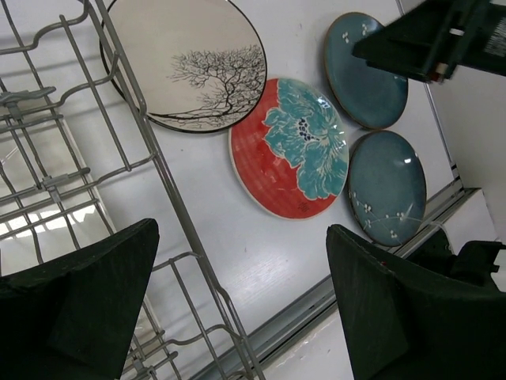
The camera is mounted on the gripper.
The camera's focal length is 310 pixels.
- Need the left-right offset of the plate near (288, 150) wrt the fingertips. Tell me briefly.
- Close to 5.9 cm right.
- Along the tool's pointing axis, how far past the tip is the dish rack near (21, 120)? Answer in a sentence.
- I'd say 15.4 cm.
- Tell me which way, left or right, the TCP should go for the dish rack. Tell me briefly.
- Left!
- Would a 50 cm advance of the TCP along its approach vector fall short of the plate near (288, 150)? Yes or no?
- No
